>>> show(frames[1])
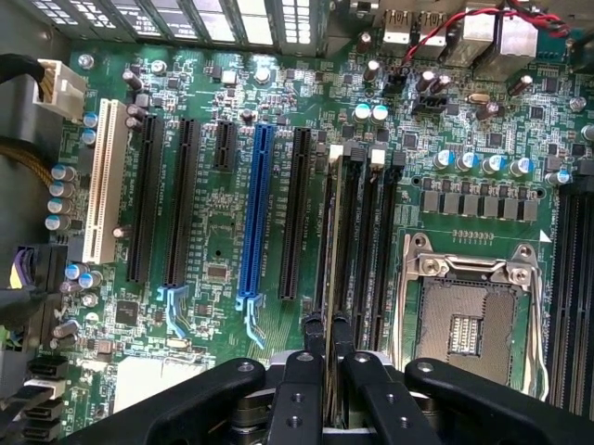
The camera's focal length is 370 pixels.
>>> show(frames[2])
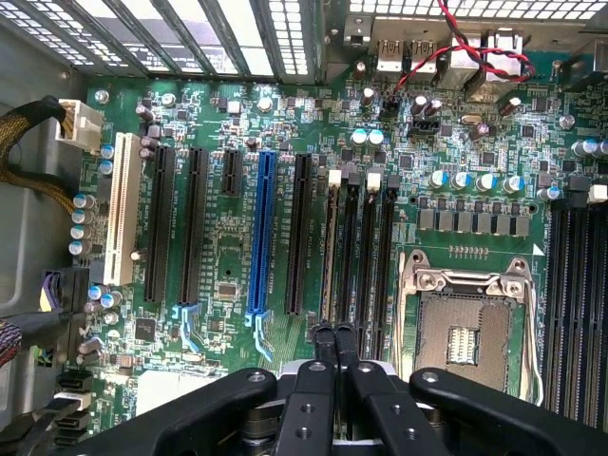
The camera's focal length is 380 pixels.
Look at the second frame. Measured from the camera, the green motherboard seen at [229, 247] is 0.22 meters away.
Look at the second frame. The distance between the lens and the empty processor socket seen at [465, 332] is 0.21 meters.
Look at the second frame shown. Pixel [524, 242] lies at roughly 0.21 meters from the camera.
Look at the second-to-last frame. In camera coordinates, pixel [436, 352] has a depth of 0.19 meters.
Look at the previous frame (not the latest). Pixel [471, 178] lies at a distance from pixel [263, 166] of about 0.11 meters.
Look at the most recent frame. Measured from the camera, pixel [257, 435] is 0.10 meters away.
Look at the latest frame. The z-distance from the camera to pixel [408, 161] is 0.21 meters.
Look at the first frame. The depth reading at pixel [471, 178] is 0.20 meters.
